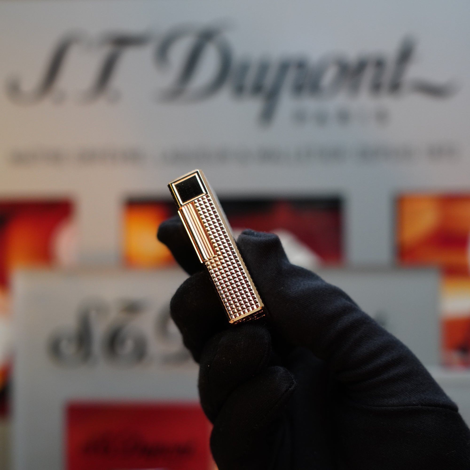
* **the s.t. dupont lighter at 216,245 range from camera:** 22.9 cm
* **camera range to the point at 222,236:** 22.9 cm
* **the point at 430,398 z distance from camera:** 23.3 cm
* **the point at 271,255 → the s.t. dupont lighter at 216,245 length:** 2.4 cm
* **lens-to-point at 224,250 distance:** 23.0 cm
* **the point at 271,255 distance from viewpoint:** 24.1 cm
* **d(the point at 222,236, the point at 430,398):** 9.3 cm
